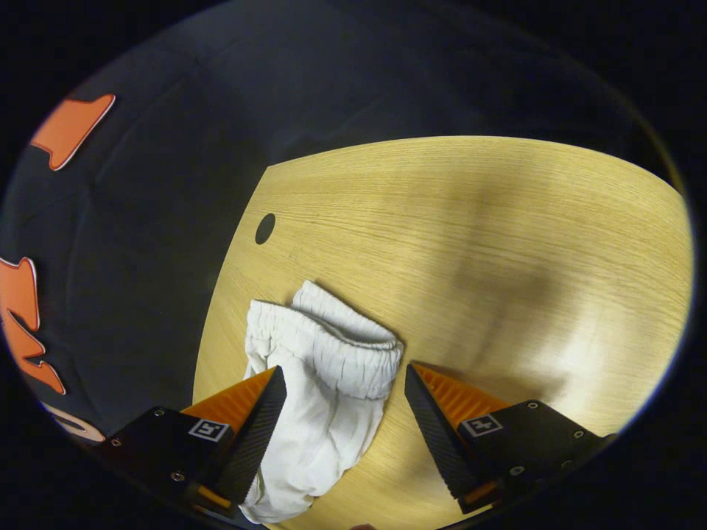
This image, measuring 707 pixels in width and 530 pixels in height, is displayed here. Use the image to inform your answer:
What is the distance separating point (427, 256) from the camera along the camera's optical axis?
0.571 feet

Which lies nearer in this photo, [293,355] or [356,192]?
[293,355]

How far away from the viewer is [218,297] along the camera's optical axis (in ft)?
1.367

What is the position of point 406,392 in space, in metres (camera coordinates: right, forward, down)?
(0.036, 0.131, 0.094)

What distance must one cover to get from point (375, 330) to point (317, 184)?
0.241 meters

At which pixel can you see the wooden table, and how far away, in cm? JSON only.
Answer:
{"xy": [492, 243], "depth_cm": 14.4}

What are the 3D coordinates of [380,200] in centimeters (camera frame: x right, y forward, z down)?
(2.7, 22.5, -7.3)

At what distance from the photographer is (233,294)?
1.204ft

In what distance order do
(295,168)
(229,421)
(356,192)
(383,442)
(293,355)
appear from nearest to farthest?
(229,421) → (383,442) → (293,355) → (356,192) → (295,168)

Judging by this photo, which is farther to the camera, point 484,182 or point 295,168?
point 295,168

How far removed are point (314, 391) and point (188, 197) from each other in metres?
0.429

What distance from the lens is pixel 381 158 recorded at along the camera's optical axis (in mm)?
247

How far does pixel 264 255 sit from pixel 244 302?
0.296ft

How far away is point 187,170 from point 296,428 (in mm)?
484

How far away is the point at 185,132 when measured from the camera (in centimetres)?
28.6

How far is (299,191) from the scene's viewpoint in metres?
0.336

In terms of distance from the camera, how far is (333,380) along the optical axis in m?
0.165

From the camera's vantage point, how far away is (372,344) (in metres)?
0.161
